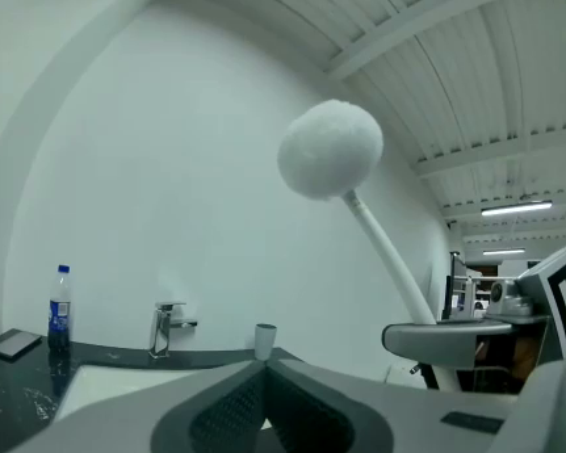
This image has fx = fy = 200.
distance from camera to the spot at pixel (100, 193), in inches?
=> 21.2 inches
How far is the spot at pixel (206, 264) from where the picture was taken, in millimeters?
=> 729 millimeters
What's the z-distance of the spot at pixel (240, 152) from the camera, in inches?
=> 36.6 inches
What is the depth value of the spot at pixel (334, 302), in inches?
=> 44.6 inches
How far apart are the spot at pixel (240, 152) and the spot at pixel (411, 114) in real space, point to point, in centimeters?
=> 265.6 centimeters
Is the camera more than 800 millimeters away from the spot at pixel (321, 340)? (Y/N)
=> Y
